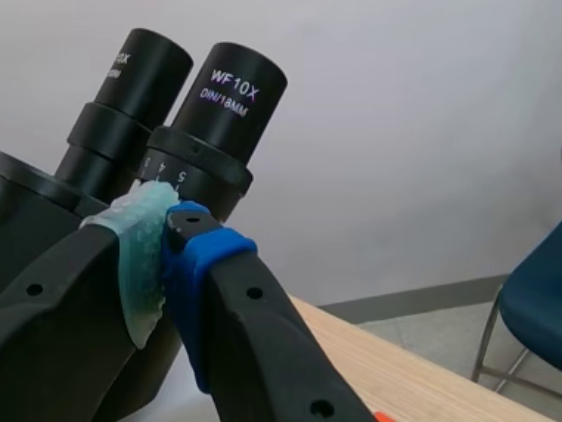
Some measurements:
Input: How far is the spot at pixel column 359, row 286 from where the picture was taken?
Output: 1414 mm
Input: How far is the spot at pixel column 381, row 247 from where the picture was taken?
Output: 1330 mm
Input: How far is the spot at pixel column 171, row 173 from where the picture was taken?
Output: 169 mm
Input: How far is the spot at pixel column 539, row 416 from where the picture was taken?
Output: 454 mm
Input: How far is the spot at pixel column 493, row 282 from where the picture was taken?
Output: 1423 mm
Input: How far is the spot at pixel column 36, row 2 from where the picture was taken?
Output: 909 mm
